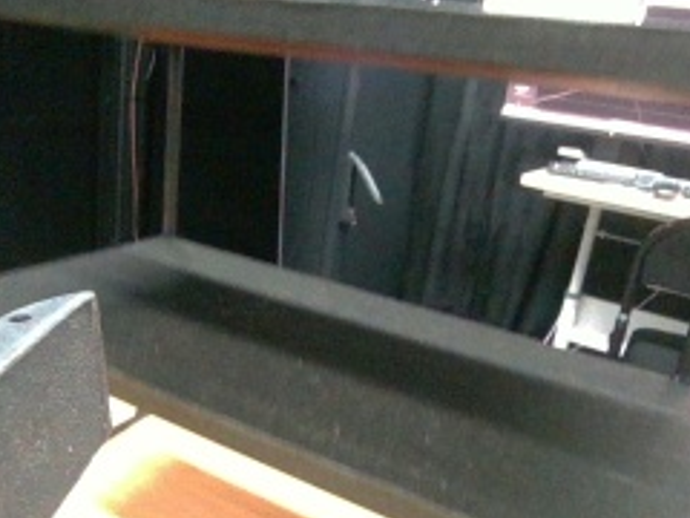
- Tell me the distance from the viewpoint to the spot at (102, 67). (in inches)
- 60.7 in
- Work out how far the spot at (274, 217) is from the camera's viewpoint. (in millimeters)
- 1391 mm
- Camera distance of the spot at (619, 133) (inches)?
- 73.0 in
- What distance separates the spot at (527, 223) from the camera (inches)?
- 89.3 in
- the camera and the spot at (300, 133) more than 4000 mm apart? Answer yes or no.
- no
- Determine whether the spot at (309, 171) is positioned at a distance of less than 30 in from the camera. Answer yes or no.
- no
